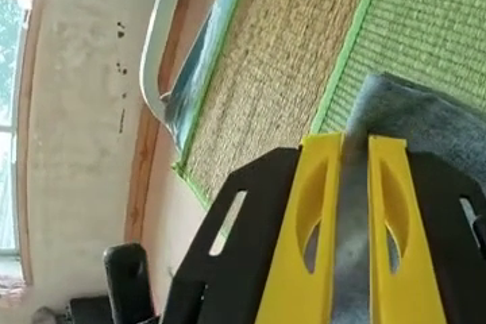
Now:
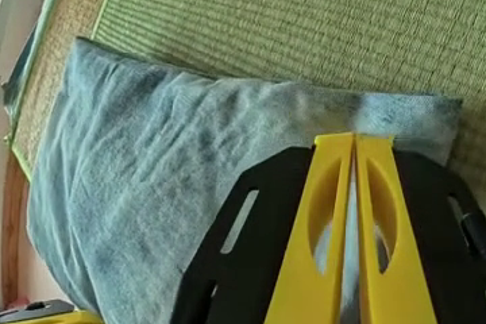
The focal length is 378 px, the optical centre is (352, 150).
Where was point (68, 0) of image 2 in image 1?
[265, 3]
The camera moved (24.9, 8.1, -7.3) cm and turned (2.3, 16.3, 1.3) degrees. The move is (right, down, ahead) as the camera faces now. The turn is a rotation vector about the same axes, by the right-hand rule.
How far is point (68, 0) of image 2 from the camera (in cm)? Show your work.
Match in image 1: (265, 3)
Lens distortion: too large to triangulate
Depth by eye ≈ 55.2 cm
